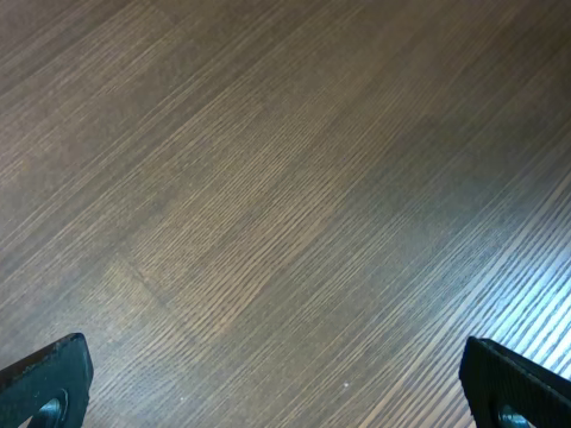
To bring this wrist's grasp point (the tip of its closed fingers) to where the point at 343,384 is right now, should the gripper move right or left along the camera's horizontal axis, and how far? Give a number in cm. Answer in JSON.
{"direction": "right", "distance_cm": 4.3}

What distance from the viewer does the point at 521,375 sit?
0.241 ft

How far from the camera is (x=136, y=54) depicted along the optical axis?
33.0 centimetres

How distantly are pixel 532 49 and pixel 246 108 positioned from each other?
0.850 ft

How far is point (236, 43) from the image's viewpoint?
33.4 centimetres

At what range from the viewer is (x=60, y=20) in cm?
33.5

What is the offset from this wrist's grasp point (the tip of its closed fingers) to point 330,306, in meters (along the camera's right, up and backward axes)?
(0.034, -0.036, -0.201)

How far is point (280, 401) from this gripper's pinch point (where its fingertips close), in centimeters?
21.4

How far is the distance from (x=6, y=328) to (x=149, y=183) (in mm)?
150

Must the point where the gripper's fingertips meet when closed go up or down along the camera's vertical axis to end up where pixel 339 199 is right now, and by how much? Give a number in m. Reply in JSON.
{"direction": "up", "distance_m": 0.046}

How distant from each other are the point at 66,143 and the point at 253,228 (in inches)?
6.70

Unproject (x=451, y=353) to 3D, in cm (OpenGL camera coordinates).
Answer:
(12.6, -10.6, -29.1)

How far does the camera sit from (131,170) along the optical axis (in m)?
0.311

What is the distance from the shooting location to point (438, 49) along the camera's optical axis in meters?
0.337

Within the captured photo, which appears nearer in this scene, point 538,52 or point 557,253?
point 557,253

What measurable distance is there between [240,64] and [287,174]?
0.346ft

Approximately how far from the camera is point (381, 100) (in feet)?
1.074

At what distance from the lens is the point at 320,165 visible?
31.6cm

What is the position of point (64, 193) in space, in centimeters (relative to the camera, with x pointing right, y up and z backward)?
(-17.6, 1.7, -30.6)

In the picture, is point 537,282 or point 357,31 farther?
point 357,31

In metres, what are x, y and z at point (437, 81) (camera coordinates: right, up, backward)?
(0.131, 0.115, -0.332)

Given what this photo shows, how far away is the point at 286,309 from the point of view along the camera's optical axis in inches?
11.58

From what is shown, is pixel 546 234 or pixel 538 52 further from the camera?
pixel 538 52

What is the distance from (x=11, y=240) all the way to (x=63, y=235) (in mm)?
41

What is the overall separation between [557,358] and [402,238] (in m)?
0.147
